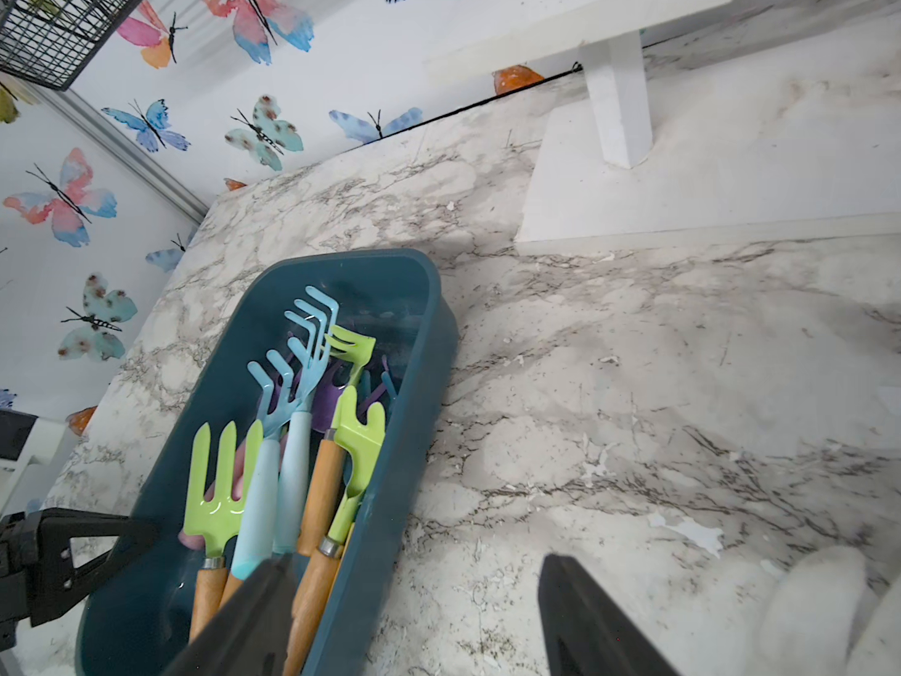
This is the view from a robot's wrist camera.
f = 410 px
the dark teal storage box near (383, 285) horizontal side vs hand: Left
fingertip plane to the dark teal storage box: 29.0 cm
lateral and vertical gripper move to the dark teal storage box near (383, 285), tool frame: Left 2.1 cm and down 3.0 cm
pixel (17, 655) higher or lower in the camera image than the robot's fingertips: Lower
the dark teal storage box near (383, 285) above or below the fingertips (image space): Above
